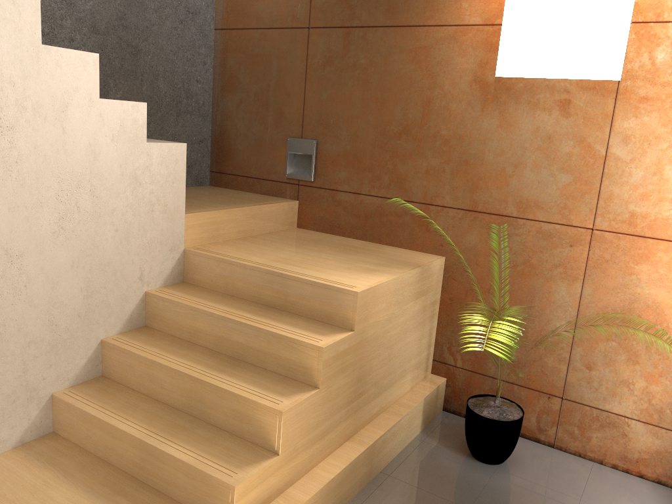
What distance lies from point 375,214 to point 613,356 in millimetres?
1504

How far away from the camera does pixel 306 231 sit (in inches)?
147

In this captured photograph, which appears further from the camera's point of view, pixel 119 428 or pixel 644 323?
pixel 644 323

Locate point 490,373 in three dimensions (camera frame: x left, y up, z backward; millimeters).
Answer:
(-874, -685, -3291)

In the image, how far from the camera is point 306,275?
2.70 meters

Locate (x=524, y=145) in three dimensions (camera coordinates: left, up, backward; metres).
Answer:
(-0.97, 0.55, -3.02)

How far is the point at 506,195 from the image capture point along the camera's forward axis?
310 cm

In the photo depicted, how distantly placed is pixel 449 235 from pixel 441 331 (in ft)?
1.88

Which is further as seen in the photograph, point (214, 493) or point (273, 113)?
point (273, 113)

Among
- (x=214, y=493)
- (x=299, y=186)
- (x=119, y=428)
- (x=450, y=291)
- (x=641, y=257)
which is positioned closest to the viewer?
(x=214, y=493)

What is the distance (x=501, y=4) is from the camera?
2.98 m

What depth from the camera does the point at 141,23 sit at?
3.49m

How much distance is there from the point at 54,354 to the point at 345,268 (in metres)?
1.36

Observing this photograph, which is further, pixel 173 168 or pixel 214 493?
pixel 173 168

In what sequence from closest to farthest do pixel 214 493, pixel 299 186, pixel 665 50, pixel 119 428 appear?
pixel 214 493, pixel 119 428, pixel 665 50, pixel 299 186

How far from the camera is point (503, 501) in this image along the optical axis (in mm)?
2669

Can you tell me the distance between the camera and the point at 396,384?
3054 millimetres

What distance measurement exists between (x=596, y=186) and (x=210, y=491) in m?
2.23

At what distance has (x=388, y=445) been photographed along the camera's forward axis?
2.85 m

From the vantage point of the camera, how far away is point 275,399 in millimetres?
2245

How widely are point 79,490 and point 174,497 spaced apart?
361 mm

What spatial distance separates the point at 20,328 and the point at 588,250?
262 cm

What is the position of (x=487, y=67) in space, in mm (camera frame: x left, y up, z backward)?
(-798, 970, -3055)
